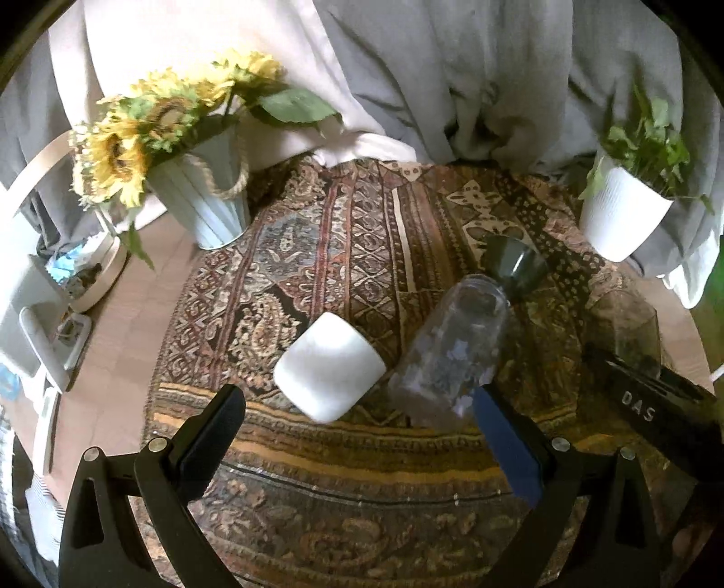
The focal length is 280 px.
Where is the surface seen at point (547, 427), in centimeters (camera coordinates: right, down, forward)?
(17.1, 10.9, 19.2)

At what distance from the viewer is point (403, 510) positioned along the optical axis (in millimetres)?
171

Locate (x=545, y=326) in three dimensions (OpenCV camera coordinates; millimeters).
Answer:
(201, 20, 252)

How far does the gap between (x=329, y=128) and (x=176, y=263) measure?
31.1 cm

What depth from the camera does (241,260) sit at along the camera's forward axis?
343mm

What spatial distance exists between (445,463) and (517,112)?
16.32 inches

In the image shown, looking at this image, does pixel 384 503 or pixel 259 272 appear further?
pixel 259 272

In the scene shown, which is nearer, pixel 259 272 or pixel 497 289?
pixel 497 289

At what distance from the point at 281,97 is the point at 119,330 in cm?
39.5

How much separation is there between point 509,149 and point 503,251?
21.7cm

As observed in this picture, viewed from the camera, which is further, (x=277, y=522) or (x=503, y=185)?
(x=503, y=185)

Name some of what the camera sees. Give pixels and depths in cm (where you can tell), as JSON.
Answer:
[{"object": "sunflower pot", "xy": [203, 199], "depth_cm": 29.1}, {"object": "dark green cup", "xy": [512, 265], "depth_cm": 24.3}, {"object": "cloth", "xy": [340, 235], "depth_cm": 35.5}, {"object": "white plant pot", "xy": [620, 218]}, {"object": "white cup", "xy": [328, 365], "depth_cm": 18.9}, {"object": "clear glass jar", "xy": [451, 352]}]

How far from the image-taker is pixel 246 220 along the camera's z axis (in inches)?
14.86

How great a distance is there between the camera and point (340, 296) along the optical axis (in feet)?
0.970

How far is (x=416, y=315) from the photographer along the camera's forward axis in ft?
0.904

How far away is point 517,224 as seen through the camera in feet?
1.156

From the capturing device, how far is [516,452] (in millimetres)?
68

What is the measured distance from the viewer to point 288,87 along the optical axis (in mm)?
280
